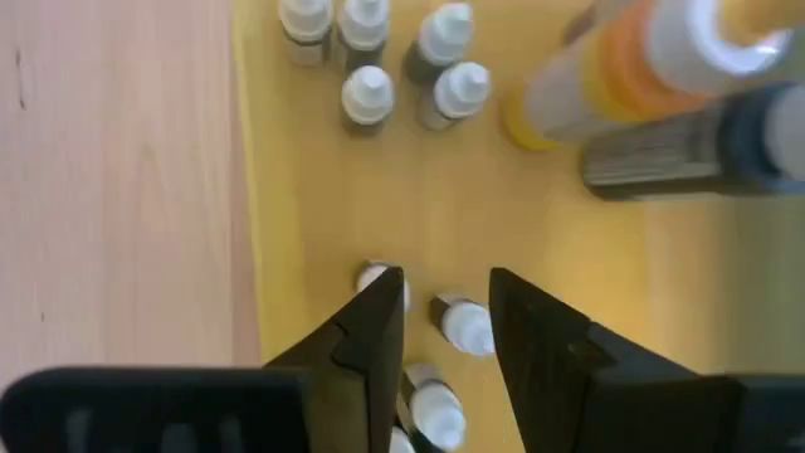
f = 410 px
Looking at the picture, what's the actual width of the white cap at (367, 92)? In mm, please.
17 millimetres.
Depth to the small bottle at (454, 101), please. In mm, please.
149 millimetres.
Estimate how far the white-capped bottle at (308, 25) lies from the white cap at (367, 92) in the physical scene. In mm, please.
34 millimetres.
